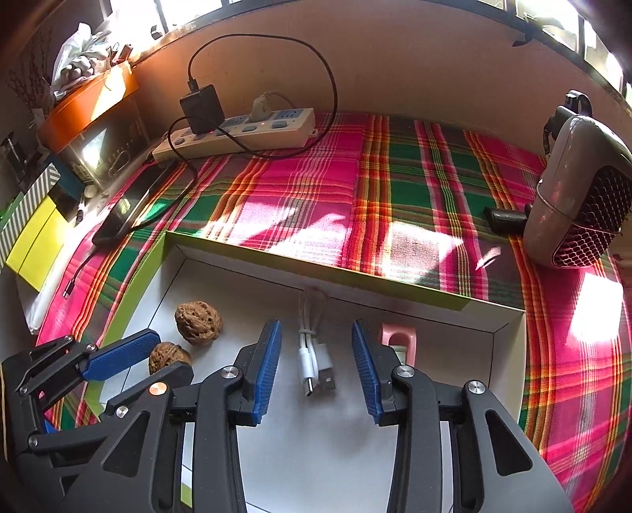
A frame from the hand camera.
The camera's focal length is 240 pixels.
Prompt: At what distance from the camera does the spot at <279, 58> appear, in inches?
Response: 10.3 in.

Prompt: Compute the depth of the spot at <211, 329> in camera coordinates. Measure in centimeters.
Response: 13.0 cm.

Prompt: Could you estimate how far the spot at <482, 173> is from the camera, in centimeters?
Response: 21.2 cm.

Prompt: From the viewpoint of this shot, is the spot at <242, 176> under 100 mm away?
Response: No.

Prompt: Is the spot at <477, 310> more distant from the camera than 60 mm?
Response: Yes.

